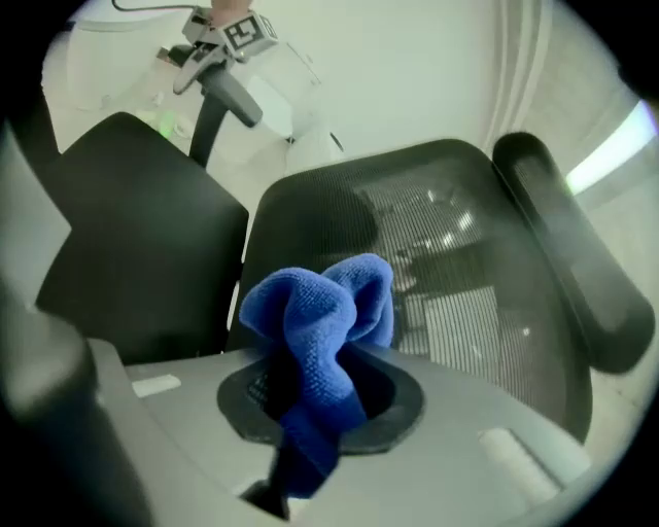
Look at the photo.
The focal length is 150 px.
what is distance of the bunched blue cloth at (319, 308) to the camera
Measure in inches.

About 2.8 in.

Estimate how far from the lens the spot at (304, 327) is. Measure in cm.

That's 7.0 cm.

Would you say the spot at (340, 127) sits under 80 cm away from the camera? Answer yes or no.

no

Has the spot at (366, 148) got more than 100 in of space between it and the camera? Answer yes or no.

no

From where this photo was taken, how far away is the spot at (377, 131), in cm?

149.2 cm.

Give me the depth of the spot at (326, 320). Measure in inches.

Looks like 2.7 in.

